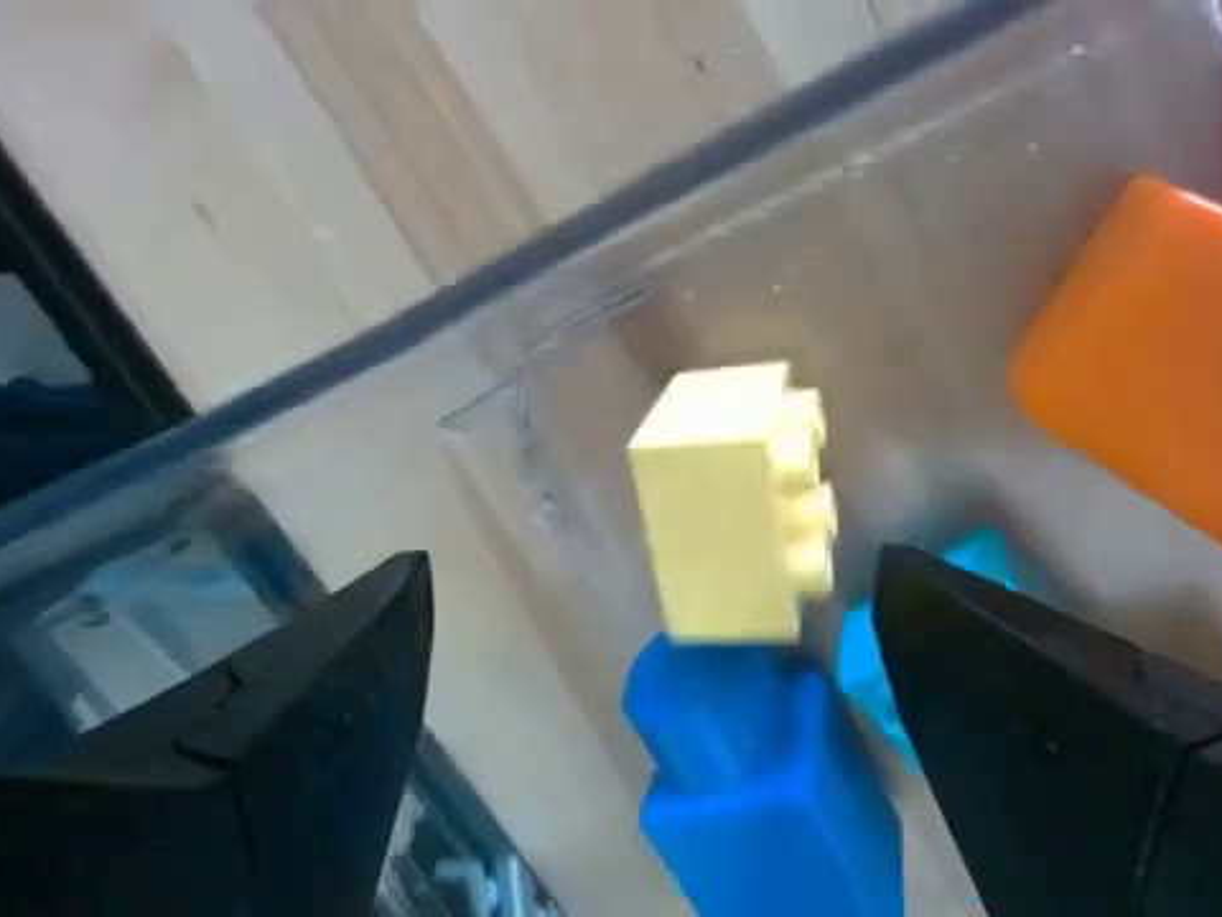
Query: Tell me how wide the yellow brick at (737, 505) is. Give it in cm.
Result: 3 centimeters
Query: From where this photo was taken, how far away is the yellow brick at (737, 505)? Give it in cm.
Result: 11 centimeters
